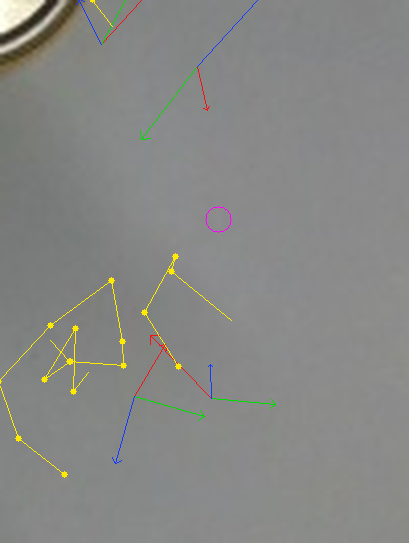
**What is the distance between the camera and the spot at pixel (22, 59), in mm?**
Approx. 128 millimetres.

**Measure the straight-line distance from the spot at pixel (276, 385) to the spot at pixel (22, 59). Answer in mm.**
Approx. 76 millimetres.

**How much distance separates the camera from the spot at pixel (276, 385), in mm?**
Approx. 167 millimetres.

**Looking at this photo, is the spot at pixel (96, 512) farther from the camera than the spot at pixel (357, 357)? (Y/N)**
N.

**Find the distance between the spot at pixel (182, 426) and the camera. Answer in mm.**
Approx. 159 millimetres.

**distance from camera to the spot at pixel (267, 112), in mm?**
Approx. 154 millimetres.

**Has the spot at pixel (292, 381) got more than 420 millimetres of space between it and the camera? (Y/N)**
N.

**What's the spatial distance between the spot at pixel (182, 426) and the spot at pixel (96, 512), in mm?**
Approx. 19 millimetres.

